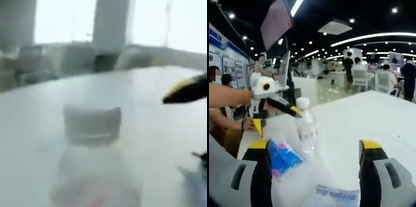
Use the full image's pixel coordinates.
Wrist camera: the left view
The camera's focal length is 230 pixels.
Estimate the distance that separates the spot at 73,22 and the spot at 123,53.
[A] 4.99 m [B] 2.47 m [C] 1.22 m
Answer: B
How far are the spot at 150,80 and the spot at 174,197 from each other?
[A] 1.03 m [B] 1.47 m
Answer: A
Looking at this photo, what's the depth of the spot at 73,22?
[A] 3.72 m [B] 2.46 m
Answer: A
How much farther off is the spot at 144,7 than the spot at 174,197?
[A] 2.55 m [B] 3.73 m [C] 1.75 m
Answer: A
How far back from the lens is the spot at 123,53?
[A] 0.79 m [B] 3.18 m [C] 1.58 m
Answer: C
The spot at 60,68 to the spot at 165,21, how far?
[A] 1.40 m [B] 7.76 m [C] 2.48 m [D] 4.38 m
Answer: A
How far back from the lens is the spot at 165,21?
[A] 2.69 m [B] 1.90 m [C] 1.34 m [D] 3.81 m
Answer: A
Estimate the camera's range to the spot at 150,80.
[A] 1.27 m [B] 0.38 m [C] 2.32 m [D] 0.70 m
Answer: A
